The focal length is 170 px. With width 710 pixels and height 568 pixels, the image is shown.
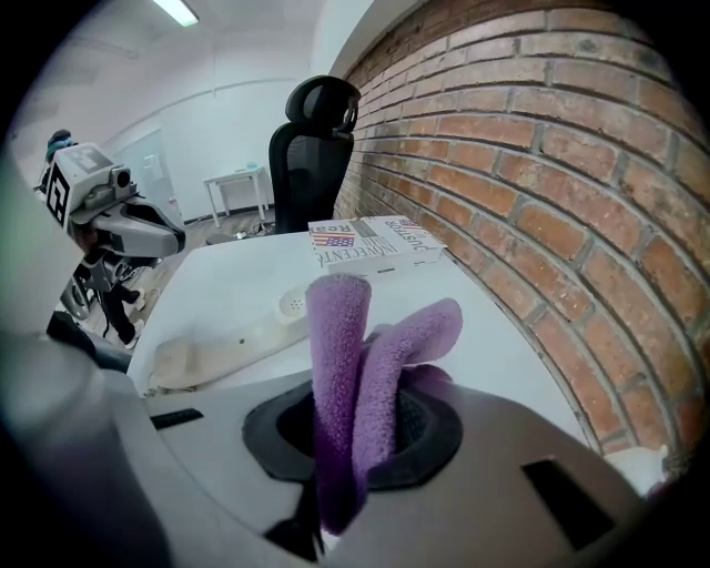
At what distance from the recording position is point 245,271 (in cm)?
27.3

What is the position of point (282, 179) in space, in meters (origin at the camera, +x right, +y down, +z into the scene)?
(-0.208, -0.283, 0.397)

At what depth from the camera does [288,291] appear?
189 mm

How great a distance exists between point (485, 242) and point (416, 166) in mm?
287

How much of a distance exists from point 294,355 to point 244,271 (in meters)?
0.198

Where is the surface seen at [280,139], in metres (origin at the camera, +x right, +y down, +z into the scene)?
(-0.189, -0.348, 0.313)

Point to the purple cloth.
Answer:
[353, 356]

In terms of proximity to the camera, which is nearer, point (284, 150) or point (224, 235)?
point (284, 150)

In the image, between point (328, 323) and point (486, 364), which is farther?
point (486, 364)

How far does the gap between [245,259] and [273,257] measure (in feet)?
0.198

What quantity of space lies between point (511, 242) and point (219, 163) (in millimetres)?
3428

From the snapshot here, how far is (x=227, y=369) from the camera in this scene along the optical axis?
0.142 metres

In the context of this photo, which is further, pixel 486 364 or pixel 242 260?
pixel 242 260

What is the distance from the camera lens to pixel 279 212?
0.482 metres

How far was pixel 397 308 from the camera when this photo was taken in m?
0.236

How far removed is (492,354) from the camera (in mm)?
182

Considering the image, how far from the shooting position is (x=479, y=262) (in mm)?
282

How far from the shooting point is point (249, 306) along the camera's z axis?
8.55 inches
